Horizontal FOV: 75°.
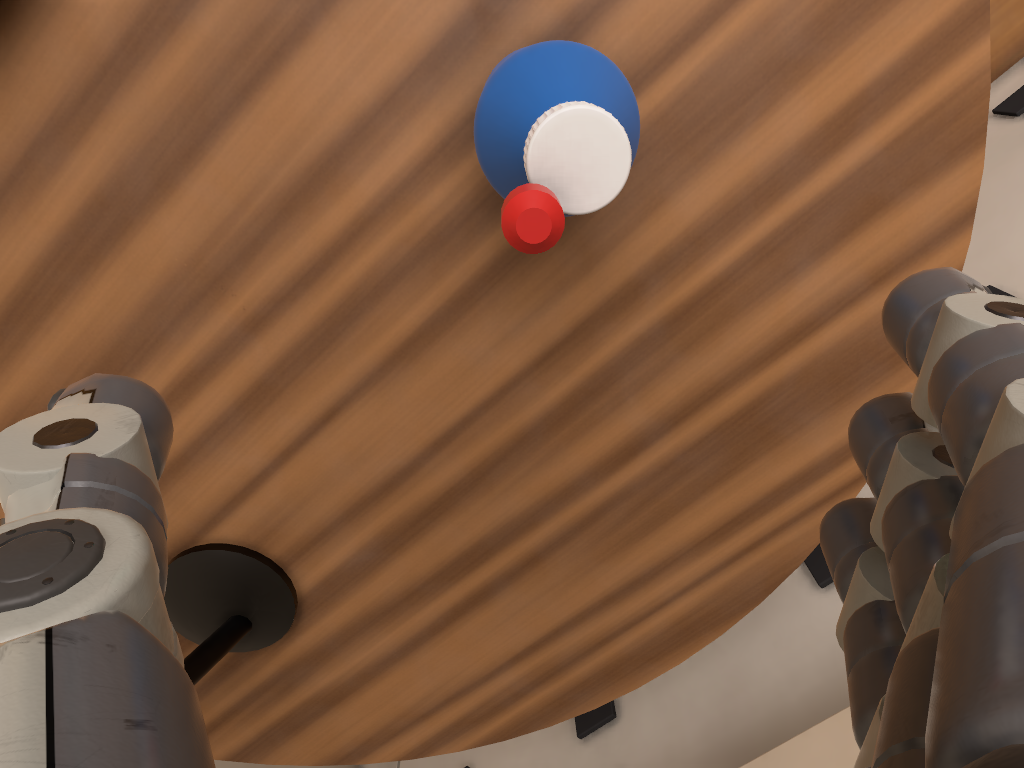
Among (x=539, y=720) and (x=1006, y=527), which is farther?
(x=539, y=720)

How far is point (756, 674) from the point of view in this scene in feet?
2.233

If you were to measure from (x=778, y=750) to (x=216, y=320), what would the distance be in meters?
0.533

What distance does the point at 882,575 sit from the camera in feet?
0.475

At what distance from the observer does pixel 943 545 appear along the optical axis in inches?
4.31

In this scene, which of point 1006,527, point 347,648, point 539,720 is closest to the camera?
point 1006,527

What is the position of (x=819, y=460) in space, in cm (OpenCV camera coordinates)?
(23.4, 5.8, 51.1)

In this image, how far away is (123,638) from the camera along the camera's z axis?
3.33 inches

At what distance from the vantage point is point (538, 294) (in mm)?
448

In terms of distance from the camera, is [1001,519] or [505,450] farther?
[505,450]

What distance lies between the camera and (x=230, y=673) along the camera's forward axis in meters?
0.597

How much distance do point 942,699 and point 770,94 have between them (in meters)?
0.411

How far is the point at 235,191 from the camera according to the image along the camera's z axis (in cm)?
41.4

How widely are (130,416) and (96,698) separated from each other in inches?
2.82

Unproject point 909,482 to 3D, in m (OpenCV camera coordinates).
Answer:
(0.077, 0.019, 0.129)

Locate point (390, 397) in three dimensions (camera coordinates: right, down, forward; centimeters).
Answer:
(-8.7, 1.0, 47.9)

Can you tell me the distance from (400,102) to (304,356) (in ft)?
0.591

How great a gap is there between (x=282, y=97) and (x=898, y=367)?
1.465ft

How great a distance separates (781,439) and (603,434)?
0.134 m

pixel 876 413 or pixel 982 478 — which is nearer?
pixel 982 478

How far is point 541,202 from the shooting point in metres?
0.184

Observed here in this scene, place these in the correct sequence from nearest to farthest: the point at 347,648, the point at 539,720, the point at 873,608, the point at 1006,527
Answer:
the point at 1006,527 → the point at 873,608 → the point at 347,648 → the point at 539,720

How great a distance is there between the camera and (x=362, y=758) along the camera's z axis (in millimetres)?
652
